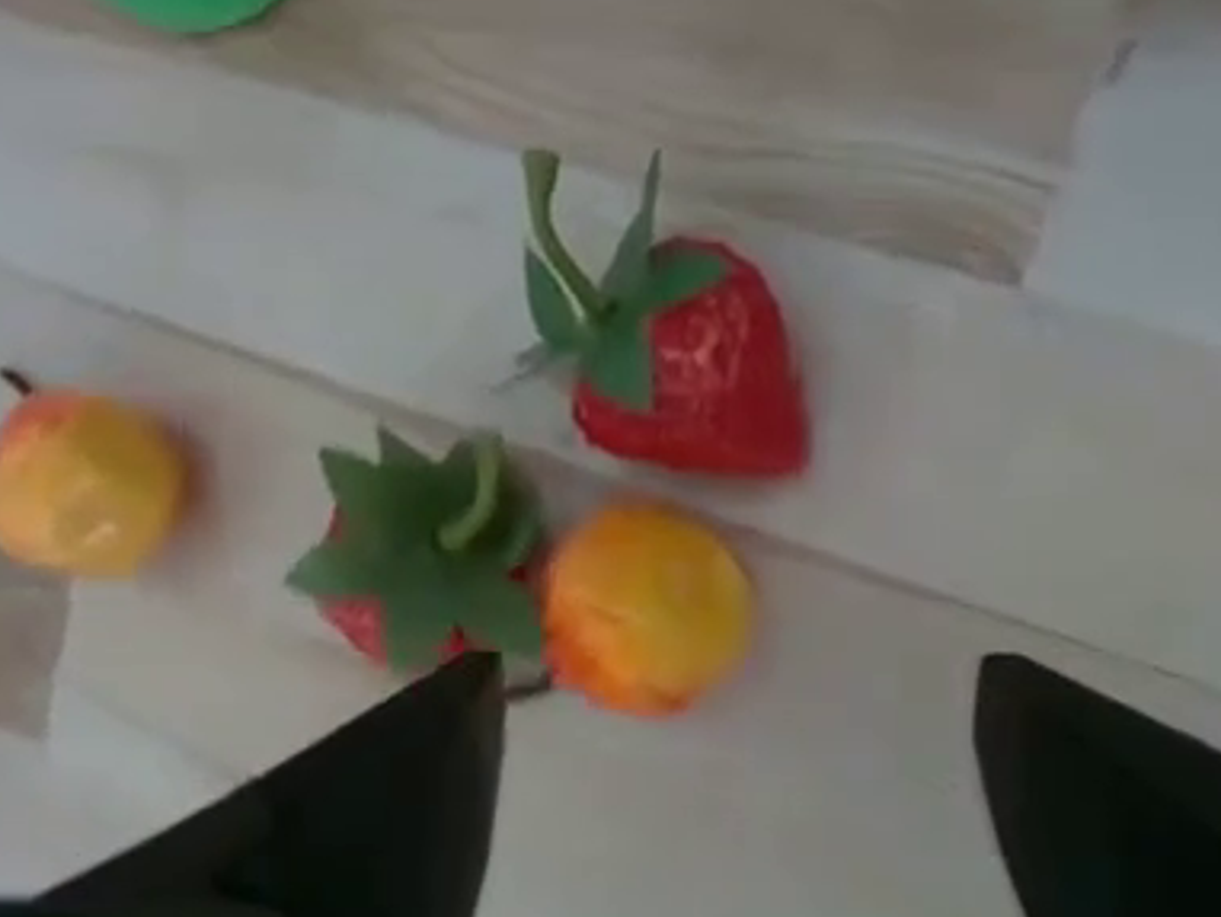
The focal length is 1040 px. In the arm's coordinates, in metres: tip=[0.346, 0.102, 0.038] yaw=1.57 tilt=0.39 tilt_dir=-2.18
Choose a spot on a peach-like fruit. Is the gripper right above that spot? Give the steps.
Peach-like fruit: at (78, 480)
Where the gripper would land: (823, 592)
Offset right in the image ≈ -0.113 m
Offset up in the image ≈ 0.016 m
Image right, in the arm's axes = (cos(yaw), sin(yaw)) = (cos(1.57), sin(1.57)) = (0.001, 1.000)
Image up, in the arm's axes = (-sin(yaw), cos(yaw)) = (-1.000, 0.001)
Move = offset right * image right + offset up * image up = -0.113 * (0.001, 1.000) + 0.016 * (-1.000, 0.001) = (-0.016, -0.113) m
Goal = tip + move = (0.346, 0.102) + (-0.016, -0.113) = (0.330, -0.011) m
Distance to move = sqrt((-0.016)^2 + (-0.113)^2) = 0.114 m
Lined up (within 0.02 m)? 0.114 >= 0.02, so no
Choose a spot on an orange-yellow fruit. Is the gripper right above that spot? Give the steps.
Orange-yellow fruit: at (644, 605)
Where the gripper would land: (823, 592)
Offset right in the image ≈ -0.019 m
Offset up in the image ≈ 0.002 m
Image right, in the arm's axes = (cos(yaw), sin(yaw)) = (cos(1.57), sin(1.57)) = (0.001, 1.000)
Image up, in the arm's axes = (-sin(yaw), cos(yaw)) = (-1.000, 0.001)
Move = offset right * image right + offset up * image up = -0.019 * (0.001, 1.000) + 0.002 * (-1.000, 0.001) = (-0.002, -0.019) m
Goal = tip + move = (0.346, 0.102) + (-0.002, -0.019) = (0.344, 0.083) m
Distance to move = sqrt((-0.002)^2 + (-0.019)^2) = 0.019 m
Lined up (within 0.02 m)? 0.019 < 0.02, so yes
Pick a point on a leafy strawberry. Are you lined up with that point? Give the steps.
Leafy strawberry: at (423, 560)
Where the gripper would land: (823, 592)
Offset right in the image ≈ -0.050 m
Offset up in the image ≈ 0.007 m
Image right, in the arm's axes = (cos(yaw), sin(yaw)) = (cos(1.57), sin(1.57)) = (0.001, 1.000)
Image up, in the arm's axes = (-sin(yaw), cos(yaw)) = (-1.000, 0.001)
Move = offset right * image right + offset up * image up = -0.050 * (0.001, 1.000) + 0.007 * (-1.000, 0.001) = (-0.007, -0.050) m
Goal = tip + move = (0.346, 0.102) + (-0.007, -0.050) = (0.339, 0.052) m
Distance to move = sqrt((-0.007)^2 + (-0.050)^2) = 0.050 m
Lined up (within 0.02 m)? 0.050 >= 0.02, so no
